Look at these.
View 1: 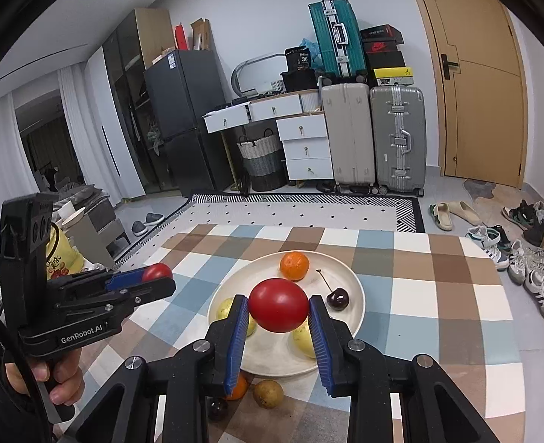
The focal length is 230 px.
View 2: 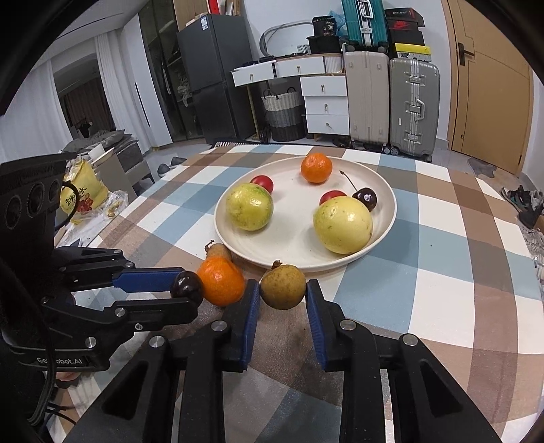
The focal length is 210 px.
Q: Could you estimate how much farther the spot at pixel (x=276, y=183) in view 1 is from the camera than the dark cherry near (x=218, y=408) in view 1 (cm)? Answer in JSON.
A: {"estimate_cm": 170.9}
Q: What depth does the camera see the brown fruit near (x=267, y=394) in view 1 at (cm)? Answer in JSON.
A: {"estimate_cm": 17.0}
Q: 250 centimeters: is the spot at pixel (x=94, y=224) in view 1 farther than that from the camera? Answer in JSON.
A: {"estimate": false}
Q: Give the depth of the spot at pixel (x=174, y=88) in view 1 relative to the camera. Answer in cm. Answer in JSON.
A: {"estimate_cm": 166.0}
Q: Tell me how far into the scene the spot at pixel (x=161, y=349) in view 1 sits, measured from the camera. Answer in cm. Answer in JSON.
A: {"estimate_cm": 26.2}
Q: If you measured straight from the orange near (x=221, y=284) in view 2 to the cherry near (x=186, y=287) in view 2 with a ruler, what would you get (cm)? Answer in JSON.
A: {"estimate_cm": 2.9}
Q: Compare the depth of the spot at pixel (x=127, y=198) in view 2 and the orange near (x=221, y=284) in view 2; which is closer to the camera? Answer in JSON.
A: {"estimate": "orange near (x=221, y=284) in view 2"}
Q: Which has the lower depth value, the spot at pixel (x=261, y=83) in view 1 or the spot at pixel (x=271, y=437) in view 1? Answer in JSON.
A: {"estimate": "spot at pixel (x=271, y=437) in view 1"}
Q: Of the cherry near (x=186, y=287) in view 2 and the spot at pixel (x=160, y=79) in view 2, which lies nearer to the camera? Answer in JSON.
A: {"estimate": "cherry near (x=186, y=287) in view 2"}
